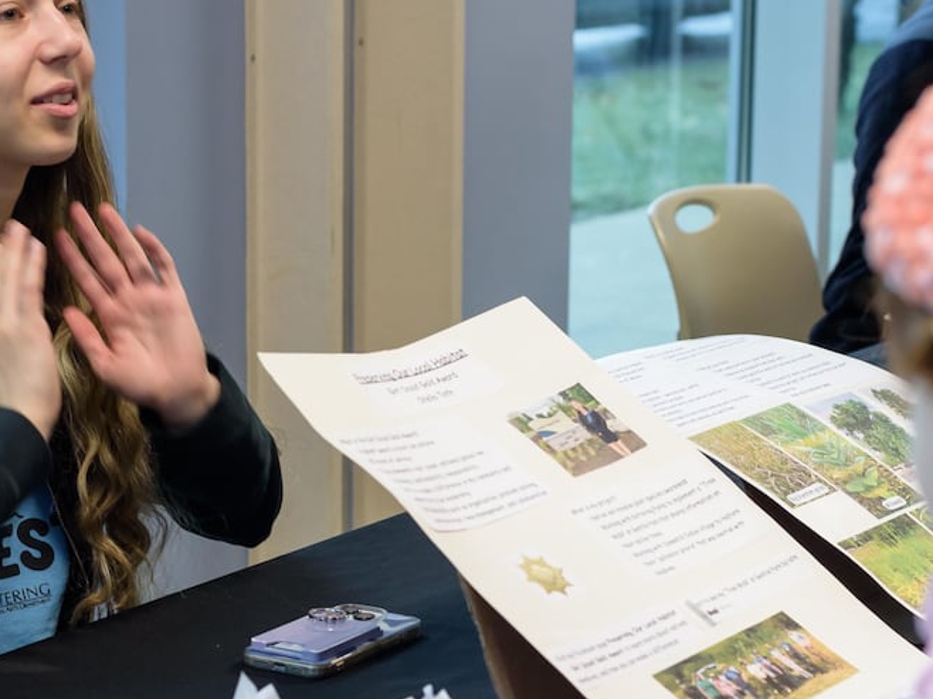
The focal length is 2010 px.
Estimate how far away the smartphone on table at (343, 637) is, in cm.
155.7
